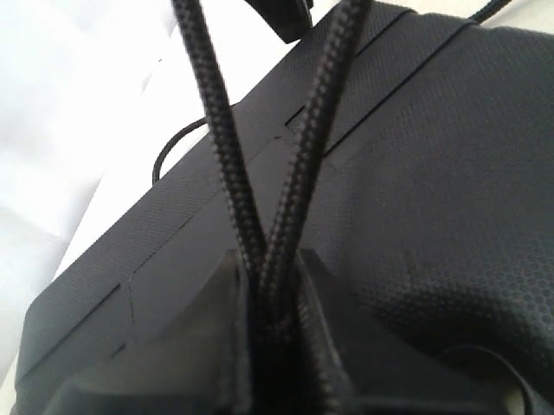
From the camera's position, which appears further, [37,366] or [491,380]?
[37,366]

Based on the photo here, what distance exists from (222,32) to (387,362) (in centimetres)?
53.9

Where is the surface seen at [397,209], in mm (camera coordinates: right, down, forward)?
(36, 6, 127)

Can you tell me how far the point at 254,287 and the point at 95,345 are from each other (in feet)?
0.351

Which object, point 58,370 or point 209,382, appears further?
point 58,370

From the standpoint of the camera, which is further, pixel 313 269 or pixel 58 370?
pixel 58 370

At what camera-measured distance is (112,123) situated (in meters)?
0.558

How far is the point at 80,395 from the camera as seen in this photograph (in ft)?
0.169

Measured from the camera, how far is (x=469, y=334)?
0.316ft

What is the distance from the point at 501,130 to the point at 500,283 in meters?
0.046

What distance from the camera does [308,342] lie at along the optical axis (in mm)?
84

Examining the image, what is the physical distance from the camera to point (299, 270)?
10.3cm

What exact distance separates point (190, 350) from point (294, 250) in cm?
3.5

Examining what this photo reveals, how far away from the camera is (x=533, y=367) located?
3.40 inches

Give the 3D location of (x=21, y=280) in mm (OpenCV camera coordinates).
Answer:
(-244, 89, 414)

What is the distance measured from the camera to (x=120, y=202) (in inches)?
16.97

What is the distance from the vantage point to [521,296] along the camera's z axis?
0.307ft

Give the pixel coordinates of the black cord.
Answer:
[227, 156]
